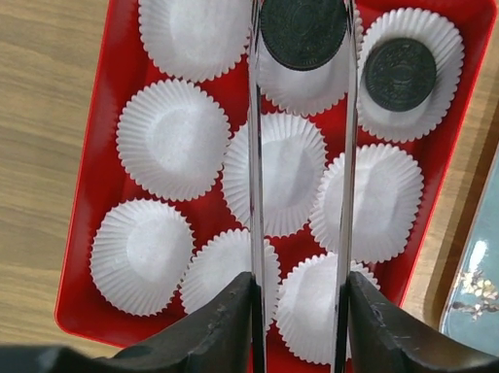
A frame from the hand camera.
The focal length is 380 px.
To be placed on the tray located at (x=84, y=315), does the black cookie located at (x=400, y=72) have to go down or up in the frame?
down
Toward the black cookie: must the tray located at (x=84, y=315) shift left or right in the frame?
right
Does the gripper undershoot the black cookie with its fingertips when it advances 300mm in its pointing direction? Return a boolean.
False
